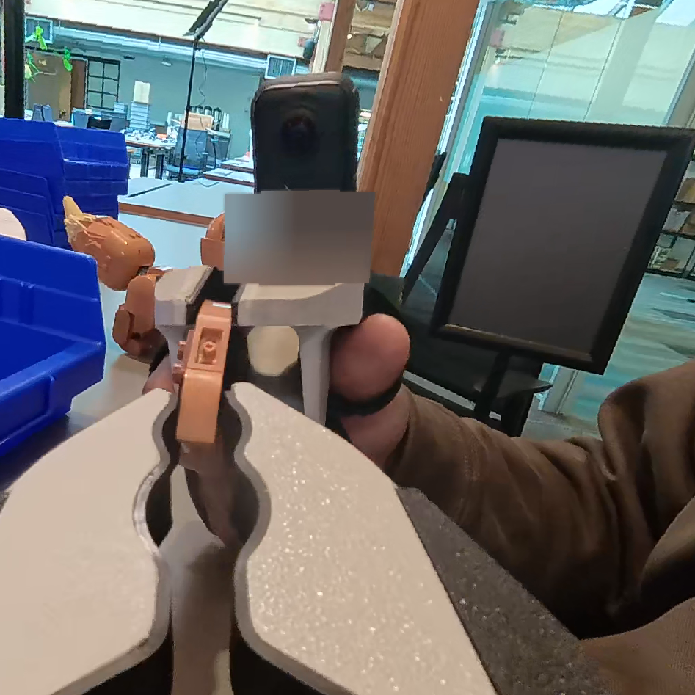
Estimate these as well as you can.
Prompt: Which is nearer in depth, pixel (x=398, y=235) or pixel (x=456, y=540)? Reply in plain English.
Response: Pixel (x=456, y=540) is closest.

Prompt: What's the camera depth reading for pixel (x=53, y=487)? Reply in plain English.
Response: Looks like 8.5 cm.

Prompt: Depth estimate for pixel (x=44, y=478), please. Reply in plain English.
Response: Pixel (x=44, y=478) sits about 8.6 cm away.

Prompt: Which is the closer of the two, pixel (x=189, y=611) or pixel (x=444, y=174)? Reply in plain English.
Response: Pixel (x=189, y=611) sits closer.

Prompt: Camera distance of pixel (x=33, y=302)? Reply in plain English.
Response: Depth: 35.2 cm.

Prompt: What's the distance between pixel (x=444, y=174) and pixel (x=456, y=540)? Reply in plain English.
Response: Somewhere around 561.7 cm.

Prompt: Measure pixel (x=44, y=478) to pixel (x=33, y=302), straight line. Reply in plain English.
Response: Looks like 31.1 cm.

